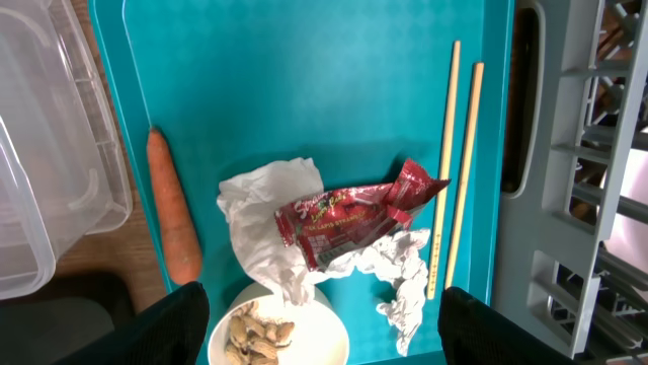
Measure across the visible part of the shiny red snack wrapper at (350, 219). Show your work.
Real size ≈ 13.3 cm
Endpoints: (286, 244), (446, 184)
Size in pixels = √((446 − 286)² + (244 − 184)²) = 171 px
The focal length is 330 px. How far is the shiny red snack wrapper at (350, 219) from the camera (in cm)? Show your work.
Distance = focal length × real size / size in pixels = 330 × 13.3 / 171 = 25.7 cm
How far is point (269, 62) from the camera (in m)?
0.25
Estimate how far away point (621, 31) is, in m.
0.26
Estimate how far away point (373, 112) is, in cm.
26.9
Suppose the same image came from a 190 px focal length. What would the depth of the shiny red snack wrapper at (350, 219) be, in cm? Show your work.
Distance = focal length × real size / size in pixels = 190 × 13.3 / 171 = 14.8 cm
